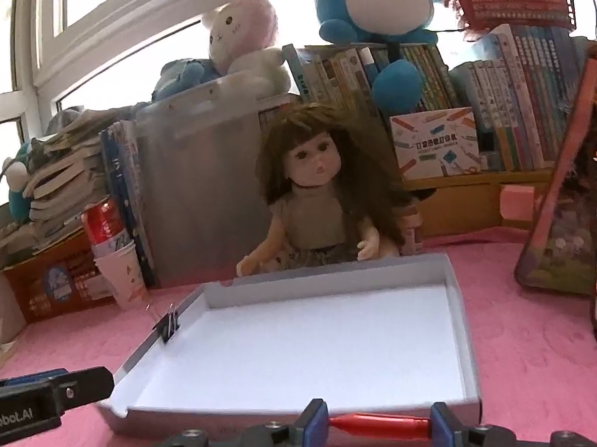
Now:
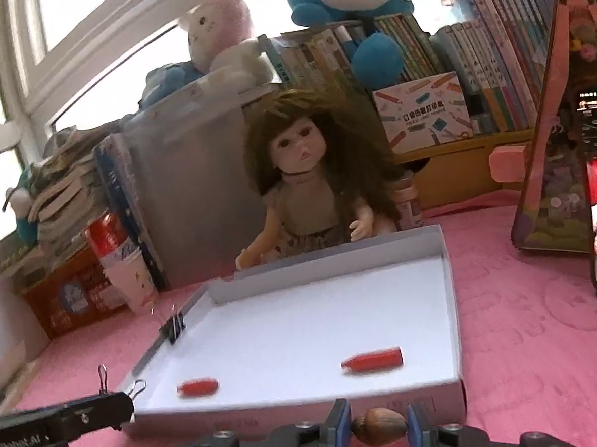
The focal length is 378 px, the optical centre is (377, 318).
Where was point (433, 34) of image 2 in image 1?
[452, 68]
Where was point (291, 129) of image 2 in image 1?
[311, 142]
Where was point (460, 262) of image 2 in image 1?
[462, 292]
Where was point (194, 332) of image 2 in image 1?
[188, 333]
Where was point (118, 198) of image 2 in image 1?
[119, 187]
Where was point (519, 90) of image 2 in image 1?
[529, 132]
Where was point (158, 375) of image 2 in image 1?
[149, 372]
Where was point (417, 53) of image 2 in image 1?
[436, 85]
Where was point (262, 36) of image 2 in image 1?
[288, 46]
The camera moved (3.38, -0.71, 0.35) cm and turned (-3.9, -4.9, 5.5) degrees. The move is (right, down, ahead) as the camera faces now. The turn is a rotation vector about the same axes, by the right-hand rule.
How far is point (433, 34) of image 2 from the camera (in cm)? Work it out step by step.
Same point in image 1: (452, 68)
Lens distortion: too large to triangulate
Depth ≈ 43.4 cm
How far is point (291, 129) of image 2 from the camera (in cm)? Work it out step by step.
Same point in image 1: (311, 142)
Lens distortion: too large to triangulate
Depth ≈ 37.9 cm
